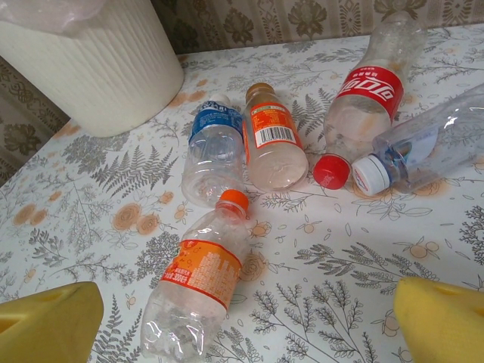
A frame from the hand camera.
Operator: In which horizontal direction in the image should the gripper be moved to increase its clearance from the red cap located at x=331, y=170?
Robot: left
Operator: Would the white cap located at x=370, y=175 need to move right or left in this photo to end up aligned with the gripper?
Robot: left
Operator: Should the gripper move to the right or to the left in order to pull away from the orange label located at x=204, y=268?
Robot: right
